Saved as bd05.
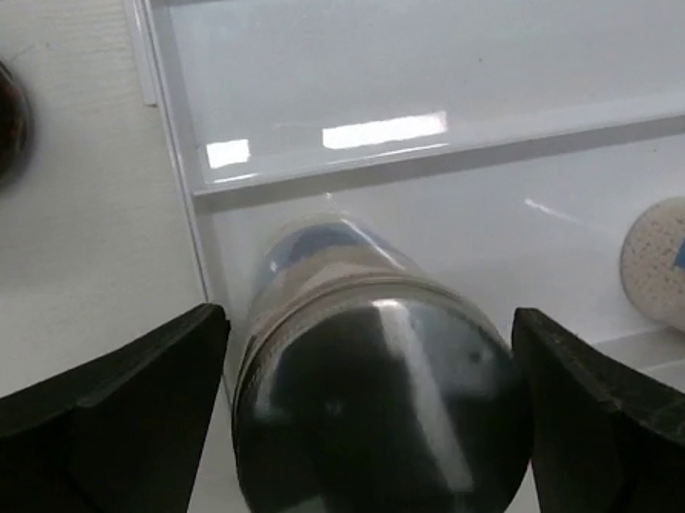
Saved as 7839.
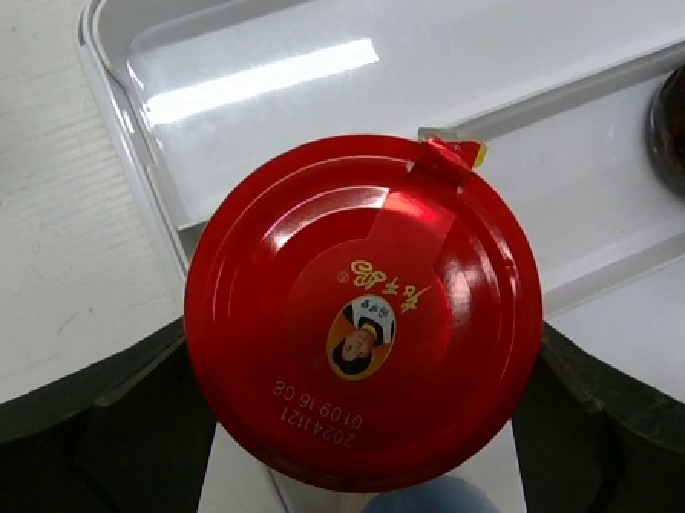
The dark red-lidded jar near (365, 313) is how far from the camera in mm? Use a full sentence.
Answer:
Seen from the camera, the dark red-lidded jar near (365, 313) lies at a depth of 107 mm.
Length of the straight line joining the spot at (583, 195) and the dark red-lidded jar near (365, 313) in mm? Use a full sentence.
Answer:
The distance from the spot at (583, 195) to the dark red-lidded jar near (365, 313) is 181 mm.
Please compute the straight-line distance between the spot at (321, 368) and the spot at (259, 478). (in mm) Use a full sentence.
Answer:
Between the spot at (321, 368) and the spot at (259, 478), the distance is 164 mm.
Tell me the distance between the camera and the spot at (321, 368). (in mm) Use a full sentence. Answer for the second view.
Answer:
The spot at (321, 368) is at a depth of 108 mm.
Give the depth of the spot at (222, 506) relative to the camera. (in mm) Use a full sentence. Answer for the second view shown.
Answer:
The spot at (222, 506) has a depth from the camera of 251 mm.
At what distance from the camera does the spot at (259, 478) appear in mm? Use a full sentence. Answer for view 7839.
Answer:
The distance between the camera and the spot at (259, 478) comes out to 252 mm.
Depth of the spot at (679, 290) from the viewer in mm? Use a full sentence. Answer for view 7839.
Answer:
The distance between the lens and the spot at (679, 290) is 259 mm.
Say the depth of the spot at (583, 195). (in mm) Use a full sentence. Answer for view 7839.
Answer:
The depth of the spot at (583, 195) is 254 mm.
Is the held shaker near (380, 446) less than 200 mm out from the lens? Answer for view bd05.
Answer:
Yes
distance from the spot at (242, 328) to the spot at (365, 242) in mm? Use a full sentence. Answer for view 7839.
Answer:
Going straight from the spot at (242, 328) to the spot at (365, 242) covers 27 mm.
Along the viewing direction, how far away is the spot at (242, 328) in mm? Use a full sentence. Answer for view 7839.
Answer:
The estimated depth of the spot at (242, 328) from the camera is 109 mm.
